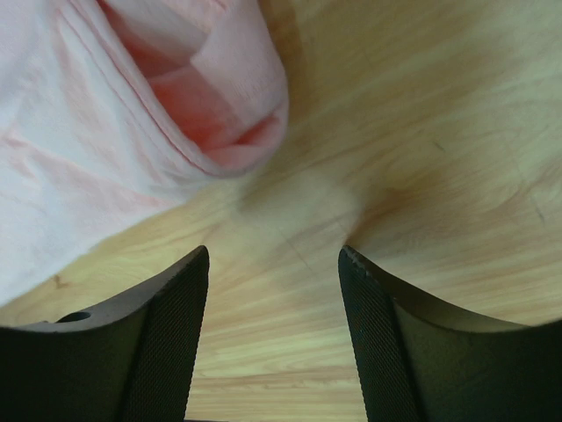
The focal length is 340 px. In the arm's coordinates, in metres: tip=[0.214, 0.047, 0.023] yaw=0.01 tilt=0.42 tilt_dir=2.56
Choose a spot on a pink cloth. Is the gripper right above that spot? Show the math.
Pink cloth: at (135, 101)
Where the gripper would land: (282, 241)
Gap right in the picture ≈ -0.041 m
Gap up in the picture ≈ 0.068 m
Picture right, in the arm's axes = (cos(yaw), sin(yaw)) = (cos(0.01), sin(0.01)) = (1.000, 0.010)
Picture up, in the arm's axes = (-sin(yaw), cos(yaw)) = (-0.010, 1.000)
Move = gap right * picture right + gap up * picture up = -0.041 * (1.000, 0.010) + 0.068 * (-0.010, 1.000) = (-0.042, 0.068) m
Target = tip + move = (0.214, 0.047) + (-0.042, 0.068) = (0.172, 0.115) m
Distance to move = sqrt((-0.042)^2 + 0.068^2) = 0.080 m
Lined up (within 0.02 m)? 0.080 >= 0.02, so no
